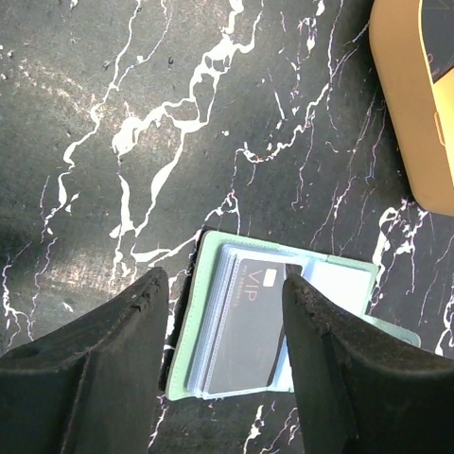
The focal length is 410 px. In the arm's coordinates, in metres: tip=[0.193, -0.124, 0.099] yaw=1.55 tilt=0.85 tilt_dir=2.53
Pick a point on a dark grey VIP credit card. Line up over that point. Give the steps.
Dark grey VIP credit card: at (250, 336)
Going straight down, the gripper lands at: (140, 236)
Error right in the image: about 0.061 m
Error up in the image: about -0.068 m
Image right, in the arm's axes = (cos(yaw), sin(yaw)) = (cos(1.55), sin(1.55)) = (0.021, 1.000)
Image up, in the arm's axes = (-sin(yaw), cos(yaw)) = (-1.000, 0.021)
Move = error right * image right + error up * image up = 0.061 * (0.021, 1.000) + (-0.068) * (-1.000, 0.021) = (0.069, 0.060) m
Target = tip + move = (0.193, -0.124) + (0.069, 0.060) = (0.262, -0.064) m
Distance to move = sqrt(0.069^2 + 0.060^2) = 0.091 m
Lined up to begin with (within 0.02 m)? 0.091 >= 0.02, so no
